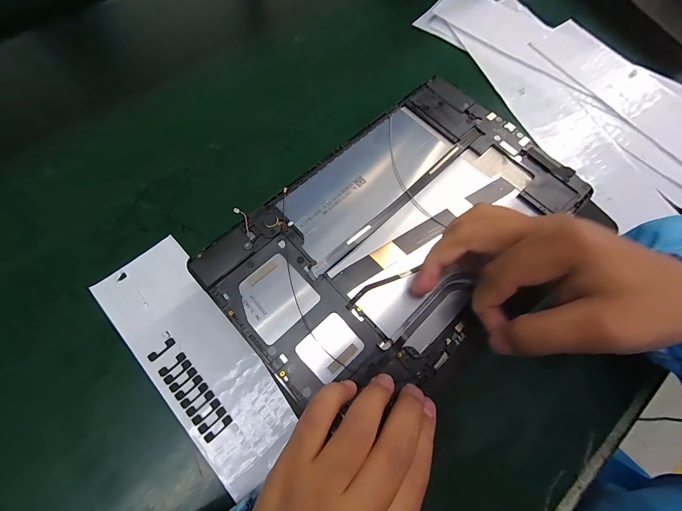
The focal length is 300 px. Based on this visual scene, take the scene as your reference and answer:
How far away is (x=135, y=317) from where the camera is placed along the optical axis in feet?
0.742

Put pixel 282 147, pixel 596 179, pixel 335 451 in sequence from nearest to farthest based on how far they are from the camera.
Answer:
1. pixel 335 451
2. pixel 596 179
3. pixel 282 147

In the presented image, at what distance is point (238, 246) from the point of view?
0.629ft

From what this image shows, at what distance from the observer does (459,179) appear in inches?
8.53

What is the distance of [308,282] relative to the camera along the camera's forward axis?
0.615 feet

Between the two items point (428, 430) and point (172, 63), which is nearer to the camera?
point (428, 430)

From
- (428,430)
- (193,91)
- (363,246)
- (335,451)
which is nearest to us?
(335,451)

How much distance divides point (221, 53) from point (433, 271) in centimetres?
88.5

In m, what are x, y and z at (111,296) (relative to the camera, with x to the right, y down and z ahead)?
(-0.176, 0.032, 0.231)

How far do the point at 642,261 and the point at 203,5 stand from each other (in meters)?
0.959

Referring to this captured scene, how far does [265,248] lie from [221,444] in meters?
0.133

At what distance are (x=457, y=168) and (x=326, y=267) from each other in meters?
0.122

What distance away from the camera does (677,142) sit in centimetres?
29.3

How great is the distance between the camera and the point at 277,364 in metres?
0.171

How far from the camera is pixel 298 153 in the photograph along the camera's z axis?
3.023 feet

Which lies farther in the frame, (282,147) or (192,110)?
(282,147)

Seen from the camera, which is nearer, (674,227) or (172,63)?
(674,227)

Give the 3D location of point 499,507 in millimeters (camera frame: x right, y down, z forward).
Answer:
(110, 174, 208)

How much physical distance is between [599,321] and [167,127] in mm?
910

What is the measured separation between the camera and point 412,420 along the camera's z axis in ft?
0.455

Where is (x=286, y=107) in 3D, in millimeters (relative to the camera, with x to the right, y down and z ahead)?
(-157, -431, 876)

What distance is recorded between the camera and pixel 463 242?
164 millimetres

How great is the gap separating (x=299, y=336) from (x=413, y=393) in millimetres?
70
